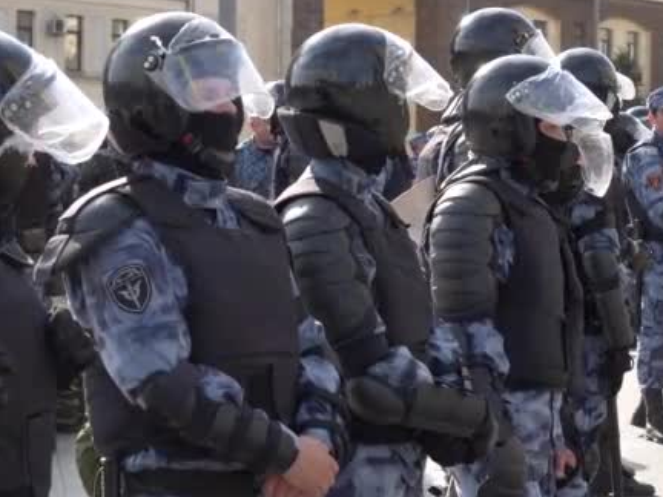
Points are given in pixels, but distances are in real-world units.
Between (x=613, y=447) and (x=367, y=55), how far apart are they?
151 inches

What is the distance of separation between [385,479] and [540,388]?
4.76ft

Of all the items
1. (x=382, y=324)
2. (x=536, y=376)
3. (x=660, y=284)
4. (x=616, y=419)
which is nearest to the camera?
(x=382, y=324)

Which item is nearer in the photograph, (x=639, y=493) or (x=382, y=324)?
(x=382, y=324)

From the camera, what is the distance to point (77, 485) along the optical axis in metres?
13.4

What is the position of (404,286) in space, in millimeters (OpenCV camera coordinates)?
(189, 98, 7089)

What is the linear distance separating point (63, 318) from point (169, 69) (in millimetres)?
687

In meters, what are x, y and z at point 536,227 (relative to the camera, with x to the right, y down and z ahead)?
(0.63, -0.06, 8.44)

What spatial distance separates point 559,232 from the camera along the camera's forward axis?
28.9 ft

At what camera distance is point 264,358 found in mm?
6084

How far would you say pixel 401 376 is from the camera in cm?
687

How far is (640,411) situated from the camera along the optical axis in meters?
17.6

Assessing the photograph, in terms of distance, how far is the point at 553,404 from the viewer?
339 inches

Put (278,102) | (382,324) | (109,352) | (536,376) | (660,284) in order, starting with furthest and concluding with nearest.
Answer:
1. (660,284)
2. (278,102)
3. (536,376)
4. (382,324)
5. (109,352)

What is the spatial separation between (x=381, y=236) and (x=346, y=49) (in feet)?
1.83

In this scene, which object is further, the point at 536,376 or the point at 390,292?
the point at 536,376

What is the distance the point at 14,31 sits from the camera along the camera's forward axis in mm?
59800

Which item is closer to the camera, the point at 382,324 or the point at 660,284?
the point at 382,324

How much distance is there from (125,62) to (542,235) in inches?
94.6

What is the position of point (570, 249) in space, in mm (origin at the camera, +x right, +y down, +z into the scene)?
(781, 3, 8952)

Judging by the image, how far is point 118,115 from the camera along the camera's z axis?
21.0 ft

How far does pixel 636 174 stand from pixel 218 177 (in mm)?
10330

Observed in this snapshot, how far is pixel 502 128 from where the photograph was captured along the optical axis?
8731 mm
